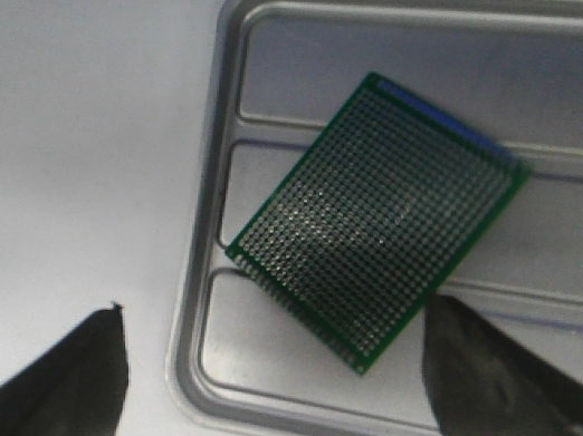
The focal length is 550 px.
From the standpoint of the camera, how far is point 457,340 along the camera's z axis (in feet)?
0.33

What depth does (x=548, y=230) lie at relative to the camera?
6.72 inches

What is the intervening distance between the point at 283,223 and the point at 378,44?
6.7 cm

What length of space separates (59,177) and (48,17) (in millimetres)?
60

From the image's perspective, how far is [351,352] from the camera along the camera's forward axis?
0.574 ft

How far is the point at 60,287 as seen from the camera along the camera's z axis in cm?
19.2

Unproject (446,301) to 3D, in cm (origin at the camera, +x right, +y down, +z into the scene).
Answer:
(3.1, 1.7, 11.2)

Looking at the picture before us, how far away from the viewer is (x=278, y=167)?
18.2cm

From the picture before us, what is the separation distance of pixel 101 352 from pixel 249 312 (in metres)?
0.08

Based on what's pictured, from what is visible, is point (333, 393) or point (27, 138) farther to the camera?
point (27, 138)

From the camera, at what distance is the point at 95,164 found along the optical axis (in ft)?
0.63

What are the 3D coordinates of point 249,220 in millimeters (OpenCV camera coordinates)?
(-14, 1, 182)

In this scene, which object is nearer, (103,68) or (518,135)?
(518,135)

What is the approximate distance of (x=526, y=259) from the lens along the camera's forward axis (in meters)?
0.17

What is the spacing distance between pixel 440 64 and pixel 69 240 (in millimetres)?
140

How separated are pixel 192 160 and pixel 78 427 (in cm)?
11.2

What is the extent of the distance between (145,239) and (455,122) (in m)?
0.11

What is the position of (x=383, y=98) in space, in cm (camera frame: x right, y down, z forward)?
(3.0, -3.9, 17.8)

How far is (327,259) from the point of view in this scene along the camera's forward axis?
178 millimetres

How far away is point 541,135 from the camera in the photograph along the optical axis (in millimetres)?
172
